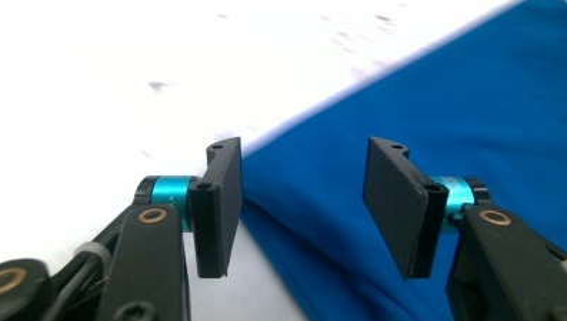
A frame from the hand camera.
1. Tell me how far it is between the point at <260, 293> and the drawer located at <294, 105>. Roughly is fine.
drawer not visible
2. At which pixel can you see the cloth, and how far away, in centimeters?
<474, 117>, 21 centimeters
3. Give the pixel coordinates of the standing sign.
not in frame
